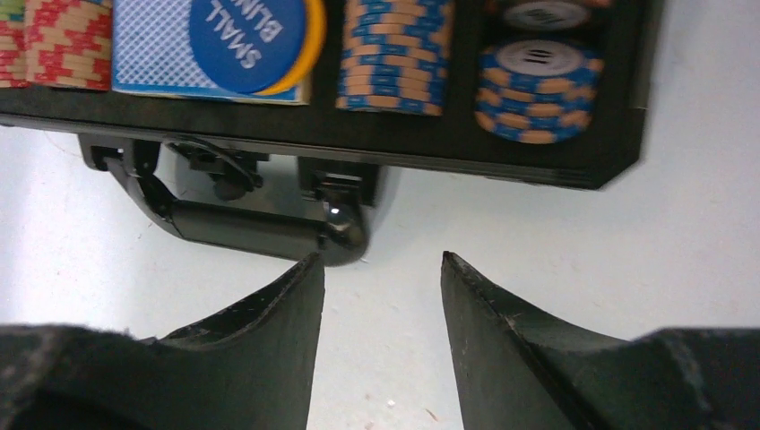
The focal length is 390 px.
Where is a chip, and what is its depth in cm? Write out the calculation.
Location: (545, 66)
Edge pixels: (482, 66), (602, 66)
Span in pixels = 602 - 482 = 120 px
Actual span ≈ 3.8 cm
Distance = focal length × actual span / span in pixels = 390 × 3.8 / 120 = 12.3 cm
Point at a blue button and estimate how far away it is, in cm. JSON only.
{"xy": [246, 31], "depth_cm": 13.9}
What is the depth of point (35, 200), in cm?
26.7
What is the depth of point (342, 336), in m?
0.21
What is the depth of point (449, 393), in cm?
20.1
